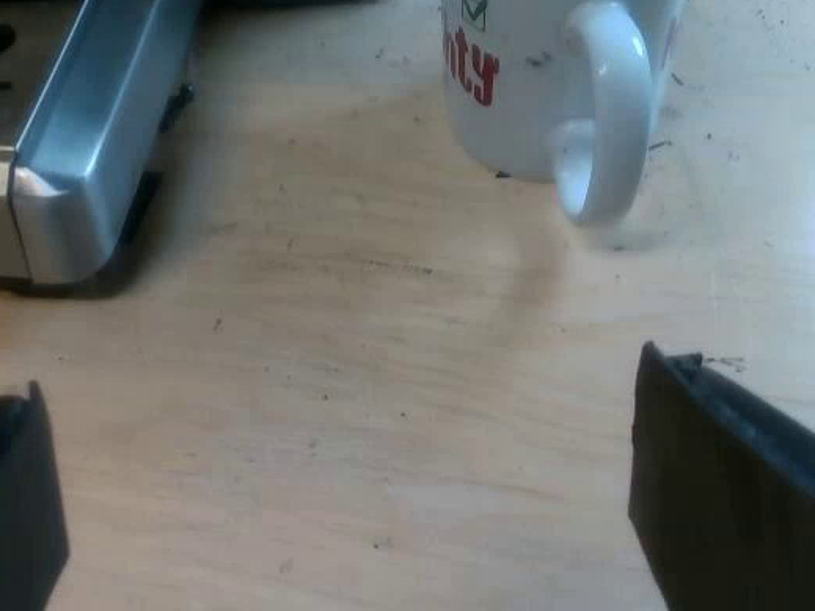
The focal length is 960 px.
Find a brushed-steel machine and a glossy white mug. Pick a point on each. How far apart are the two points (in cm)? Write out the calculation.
Brushed-steel machine: at (93, 123), depth ~ 32.7 cm
Glossy white mug: at (550, 30), depth ~ 29.7 cm
Gap in the image plane ~ 15.0 cm
Depth gap = 32.7 - 29.7 = 3.0 cm
Distance = sqrt(gap in the image plane**2 + depth gap**2) = sqrt(15.0**2 + 3.0**2) = 15.3 cm
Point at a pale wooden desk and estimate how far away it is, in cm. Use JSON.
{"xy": [330, 313], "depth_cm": 33.3}
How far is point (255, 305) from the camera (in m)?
0.34
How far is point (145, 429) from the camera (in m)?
0.31
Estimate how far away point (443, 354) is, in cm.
31.7
